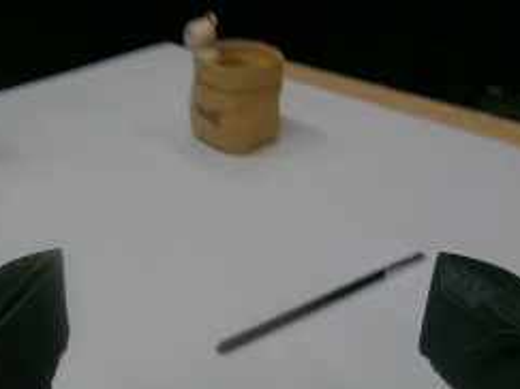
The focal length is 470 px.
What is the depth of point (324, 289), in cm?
27.9
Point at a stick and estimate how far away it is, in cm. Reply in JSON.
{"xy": [322, 302], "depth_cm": 27.0}
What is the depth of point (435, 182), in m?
0.364
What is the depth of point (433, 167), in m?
0.381
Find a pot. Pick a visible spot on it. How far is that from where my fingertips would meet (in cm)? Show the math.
Where the fingertips would meet: at (235, 283), depth ≈ 11.2 cm
Pot: at (236, 95), depth ≈ 37.8 cm
Forward = object depth − fingertip depth = 37.8 − 11.2 = 26.6 cm
Right of the fingertips ≈ 2.2 cm
Down from the fingertips ≈ -13.8 cm
Distance = √(forward² + right² + down²) = √(26.6² + 2.2² + (-13.8)²) = 30.0 cm
